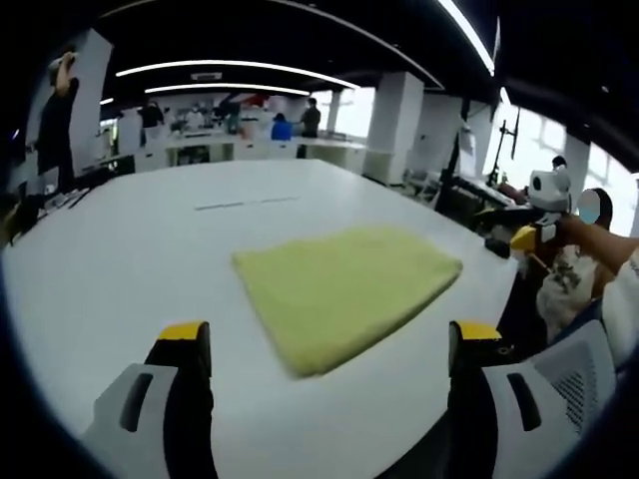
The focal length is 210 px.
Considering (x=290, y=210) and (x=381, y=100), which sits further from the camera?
(x=381, y=100)

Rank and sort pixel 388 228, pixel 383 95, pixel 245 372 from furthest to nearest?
pixel 383 95, pixel 388 228, pixel 245 372

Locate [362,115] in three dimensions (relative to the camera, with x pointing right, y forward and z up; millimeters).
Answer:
(862, 4617, 2990)

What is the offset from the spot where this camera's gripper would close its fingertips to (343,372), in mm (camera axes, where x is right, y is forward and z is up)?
(18, 54, -85)

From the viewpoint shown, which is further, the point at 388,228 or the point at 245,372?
the point at 388,228

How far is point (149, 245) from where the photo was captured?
0.290 m

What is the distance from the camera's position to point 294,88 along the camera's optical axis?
5.131 metres

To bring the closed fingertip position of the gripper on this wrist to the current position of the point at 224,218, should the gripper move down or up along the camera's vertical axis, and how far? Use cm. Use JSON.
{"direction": "up", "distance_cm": 8.9}

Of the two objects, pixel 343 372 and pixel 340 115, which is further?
pixel 340 115

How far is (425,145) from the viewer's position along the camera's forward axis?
13.407ft

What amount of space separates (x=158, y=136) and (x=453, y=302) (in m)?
2.575

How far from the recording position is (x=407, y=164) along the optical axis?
4.033m

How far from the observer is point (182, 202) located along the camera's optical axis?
1.538ft

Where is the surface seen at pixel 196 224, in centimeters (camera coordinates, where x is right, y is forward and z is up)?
(-27.7, 38.3, 2.4)

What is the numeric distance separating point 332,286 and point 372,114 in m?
4.591

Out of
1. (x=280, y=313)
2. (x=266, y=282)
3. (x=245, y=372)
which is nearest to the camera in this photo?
(x=245, y=372)

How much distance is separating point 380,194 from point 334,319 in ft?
2.011

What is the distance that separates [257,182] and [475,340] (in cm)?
72.2

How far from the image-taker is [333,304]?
260 mm

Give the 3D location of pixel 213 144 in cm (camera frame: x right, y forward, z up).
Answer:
(-124.0, 189.0, 98.6)

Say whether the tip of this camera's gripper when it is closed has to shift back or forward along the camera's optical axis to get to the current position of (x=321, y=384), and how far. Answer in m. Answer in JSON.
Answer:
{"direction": "forward", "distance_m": 0.039}

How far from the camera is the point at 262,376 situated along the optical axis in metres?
0.161

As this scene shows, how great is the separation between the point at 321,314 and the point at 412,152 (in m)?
4.769

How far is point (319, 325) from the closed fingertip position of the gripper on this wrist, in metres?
0.116

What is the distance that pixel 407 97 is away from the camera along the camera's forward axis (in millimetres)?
3299

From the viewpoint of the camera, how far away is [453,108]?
11.060ft

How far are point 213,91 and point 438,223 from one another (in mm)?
6215
